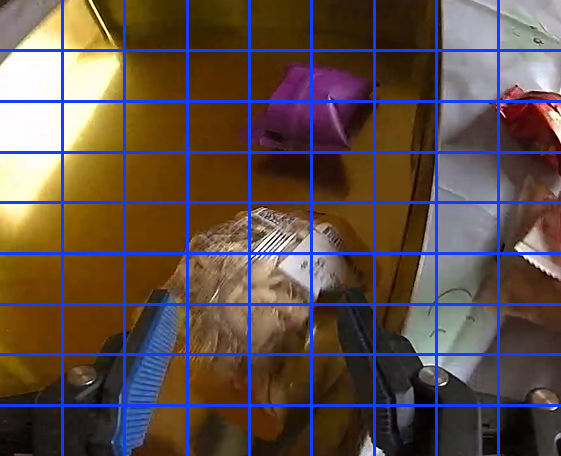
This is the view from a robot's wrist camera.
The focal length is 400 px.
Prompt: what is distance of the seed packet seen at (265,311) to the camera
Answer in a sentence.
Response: Its depth is about 13.3 cm.

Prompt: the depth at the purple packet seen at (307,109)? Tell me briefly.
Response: 17.8 cm or so.

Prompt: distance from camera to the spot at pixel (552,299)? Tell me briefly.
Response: 13.7 cm from the camera.

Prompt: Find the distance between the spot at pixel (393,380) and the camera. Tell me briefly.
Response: Maybe 7.9 cm.

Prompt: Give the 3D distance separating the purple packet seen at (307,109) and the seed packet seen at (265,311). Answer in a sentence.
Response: My estimate is 9.6 cm.

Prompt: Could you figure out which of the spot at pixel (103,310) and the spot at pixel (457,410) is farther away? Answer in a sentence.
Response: The more distant is the spot at pixel (103,310).

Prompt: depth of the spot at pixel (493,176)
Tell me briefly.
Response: 18.1 cm or so.

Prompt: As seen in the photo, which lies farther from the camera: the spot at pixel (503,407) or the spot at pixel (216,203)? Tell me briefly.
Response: the spot at pixel (216,203)

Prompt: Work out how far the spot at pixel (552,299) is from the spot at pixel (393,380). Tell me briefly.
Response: Somewhere around 10.7 cm.

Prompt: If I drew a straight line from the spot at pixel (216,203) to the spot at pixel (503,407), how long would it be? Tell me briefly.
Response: Estimated: 15.7 cm.

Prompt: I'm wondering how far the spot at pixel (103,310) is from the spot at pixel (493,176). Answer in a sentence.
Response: The distance is about 20.5 cm.

